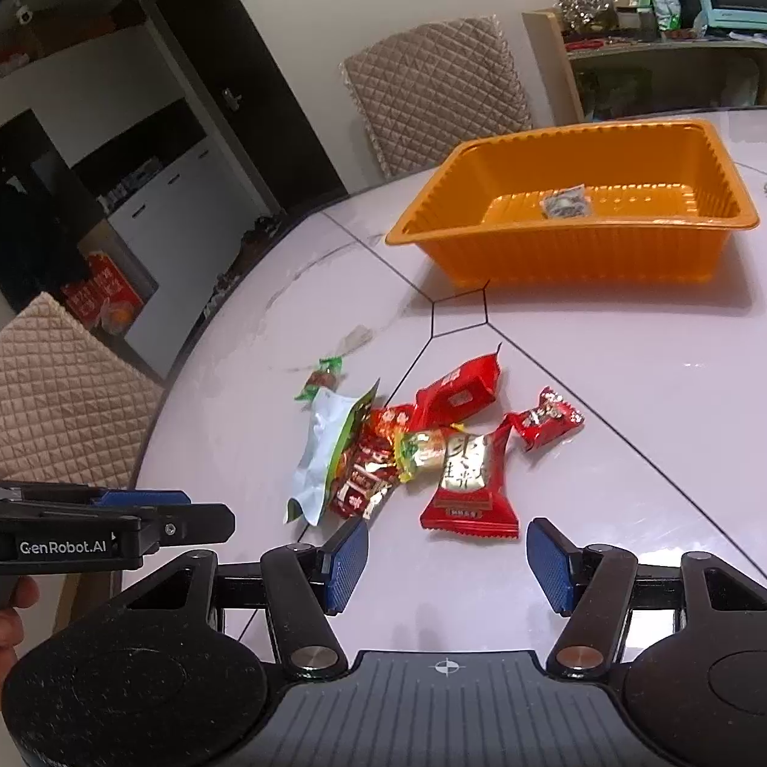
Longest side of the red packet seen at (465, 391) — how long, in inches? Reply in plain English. 2.7 inches.
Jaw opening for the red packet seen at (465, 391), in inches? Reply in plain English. 1.2 inches wide.
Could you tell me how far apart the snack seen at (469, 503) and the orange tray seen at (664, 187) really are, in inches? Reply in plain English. They're about 14.9 inches apart.
